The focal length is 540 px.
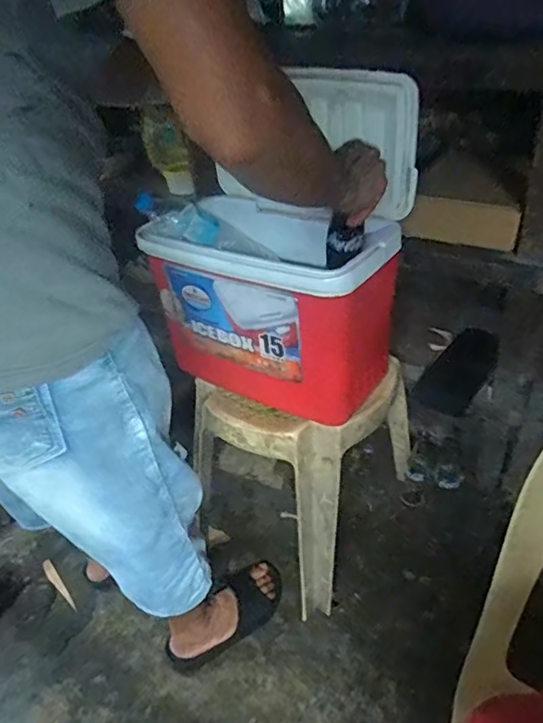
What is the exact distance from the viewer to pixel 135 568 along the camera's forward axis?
0.640 metres

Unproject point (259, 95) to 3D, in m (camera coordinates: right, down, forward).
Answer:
(-0.009, -0.184, 0.371)

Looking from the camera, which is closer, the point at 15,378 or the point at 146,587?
the point at 15,378

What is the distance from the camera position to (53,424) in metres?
0.481

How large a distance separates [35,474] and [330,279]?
1.380ft

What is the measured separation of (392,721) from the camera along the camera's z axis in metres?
0.889

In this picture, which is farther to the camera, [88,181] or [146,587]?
[146,587]

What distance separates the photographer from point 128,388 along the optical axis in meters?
0.529

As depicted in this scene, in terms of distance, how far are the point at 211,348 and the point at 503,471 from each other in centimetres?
70.1

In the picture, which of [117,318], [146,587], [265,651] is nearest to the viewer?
[117,318]

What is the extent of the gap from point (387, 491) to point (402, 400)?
0.274 metres

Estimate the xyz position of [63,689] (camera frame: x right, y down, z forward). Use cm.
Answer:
(-37.7, 59.4, 97.2)

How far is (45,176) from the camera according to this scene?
41.5 centimetres

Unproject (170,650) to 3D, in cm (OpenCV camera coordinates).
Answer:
(-18.3, 52.5, 97.5)

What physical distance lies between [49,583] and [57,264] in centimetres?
95.2

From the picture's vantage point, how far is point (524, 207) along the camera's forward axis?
84.6 cm

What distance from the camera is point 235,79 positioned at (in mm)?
361

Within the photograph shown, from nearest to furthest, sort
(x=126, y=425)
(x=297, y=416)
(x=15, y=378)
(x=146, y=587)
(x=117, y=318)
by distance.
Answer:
(x=15, y=378) < (x=117, y=318) < (x=126, y=425) < (x=146, y=587) < (x=297, y=416)

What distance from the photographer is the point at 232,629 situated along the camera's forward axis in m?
1.001

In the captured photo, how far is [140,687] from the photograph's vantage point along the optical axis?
0.965m

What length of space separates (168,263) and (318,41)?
527mm

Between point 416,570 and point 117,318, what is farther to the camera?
point 416,570

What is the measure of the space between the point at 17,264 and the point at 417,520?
104.3cm
